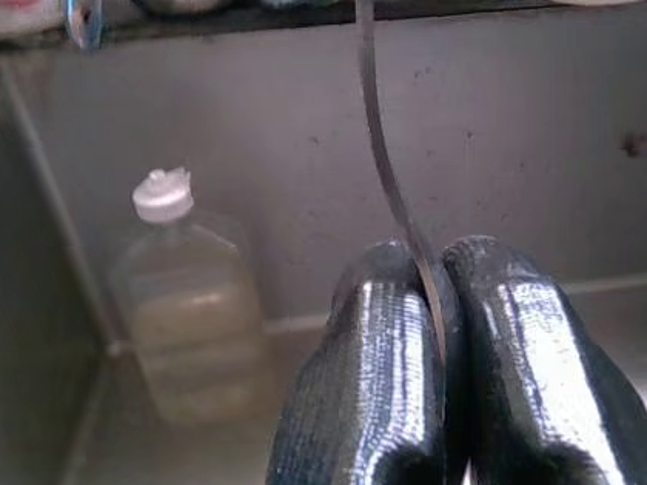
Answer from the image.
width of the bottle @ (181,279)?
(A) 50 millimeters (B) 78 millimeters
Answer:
(B)
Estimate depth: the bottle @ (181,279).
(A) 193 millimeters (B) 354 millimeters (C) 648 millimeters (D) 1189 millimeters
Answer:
(B)
